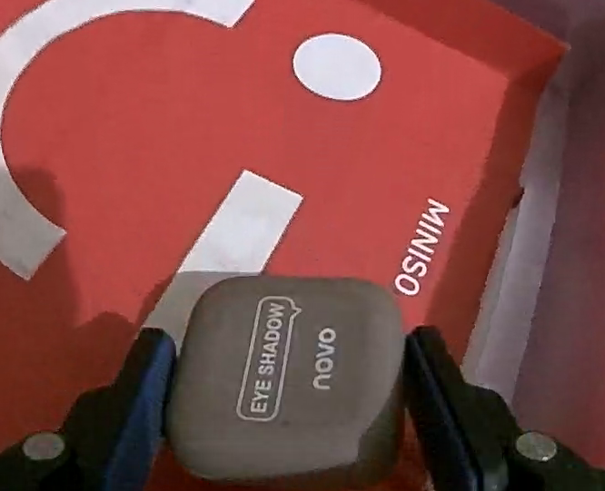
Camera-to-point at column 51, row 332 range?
0.140 m
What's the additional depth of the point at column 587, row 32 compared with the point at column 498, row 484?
0.110 m
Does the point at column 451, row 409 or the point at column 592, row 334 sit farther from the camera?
The point at column 592, row 334
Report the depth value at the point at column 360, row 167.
0.181 m
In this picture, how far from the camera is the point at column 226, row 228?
0.165 m
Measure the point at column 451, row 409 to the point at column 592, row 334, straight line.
0.064 m
